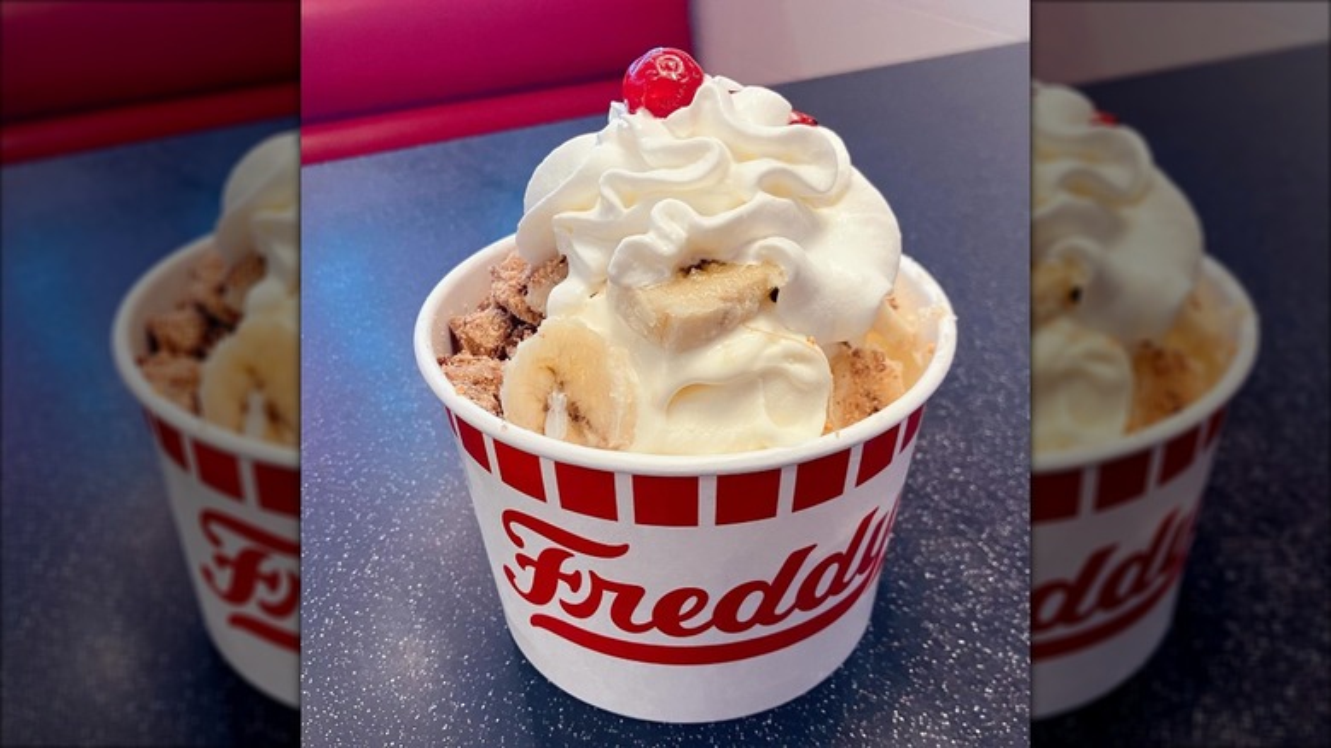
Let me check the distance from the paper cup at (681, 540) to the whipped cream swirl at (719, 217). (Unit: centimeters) ~6.6 cm.
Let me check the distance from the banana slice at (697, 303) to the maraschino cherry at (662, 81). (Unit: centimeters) ~4.4 cm.
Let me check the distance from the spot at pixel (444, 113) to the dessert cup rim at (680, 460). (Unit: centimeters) ~8.1 cm.
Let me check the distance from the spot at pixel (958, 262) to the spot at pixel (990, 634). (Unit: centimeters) ~10.7 cm.
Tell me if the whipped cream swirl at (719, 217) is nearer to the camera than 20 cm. No.
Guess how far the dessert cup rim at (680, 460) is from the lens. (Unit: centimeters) ~36.6 cm.
